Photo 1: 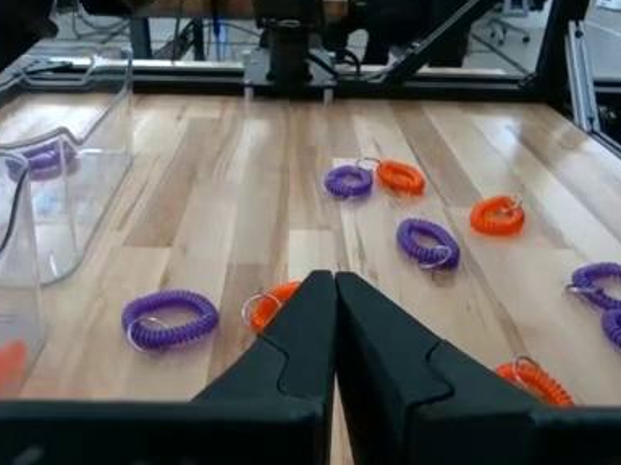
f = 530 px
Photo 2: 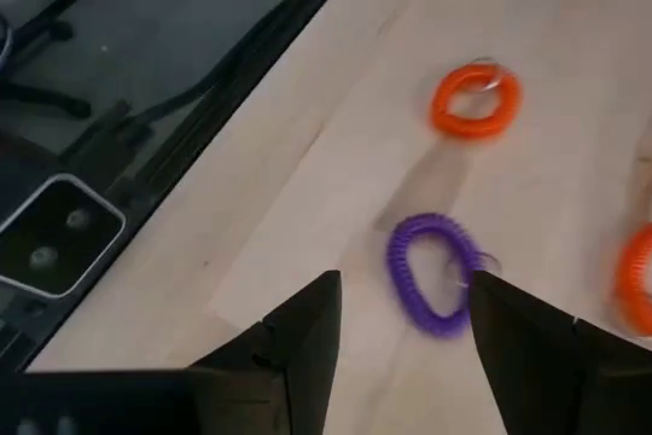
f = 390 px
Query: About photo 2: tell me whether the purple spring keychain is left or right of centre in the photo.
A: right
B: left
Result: A: right
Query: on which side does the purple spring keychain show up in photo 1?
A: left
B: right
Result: B: right
